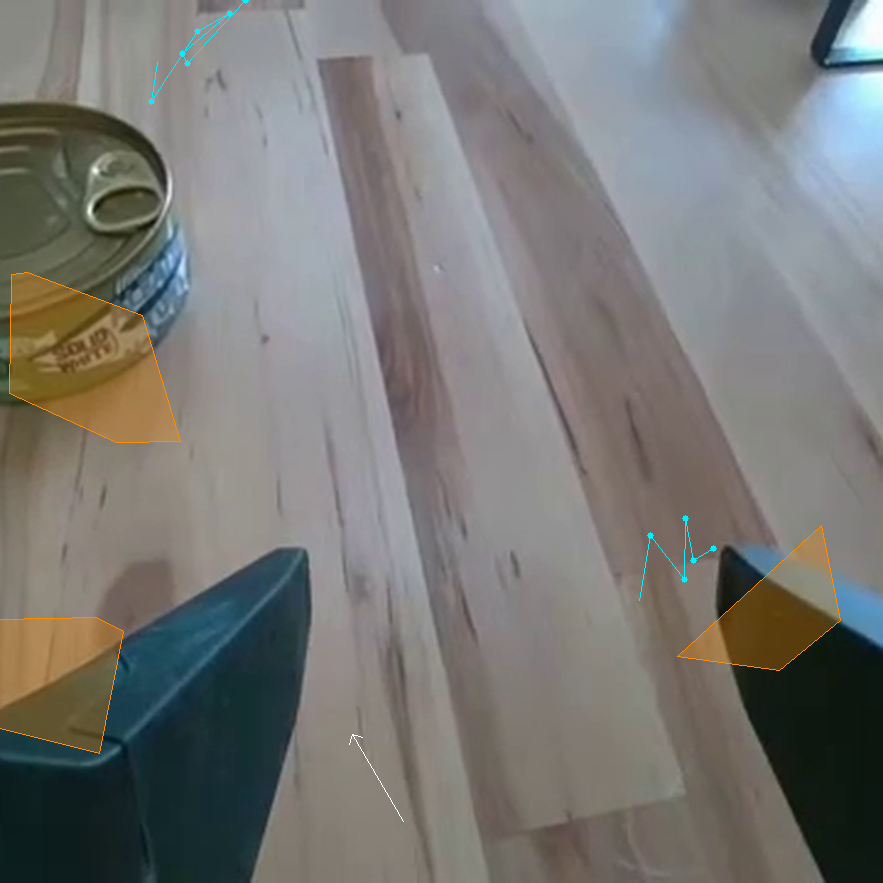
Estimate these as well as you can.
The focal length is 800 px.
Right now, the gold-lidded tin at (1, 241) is seven inches from the gripper tips.
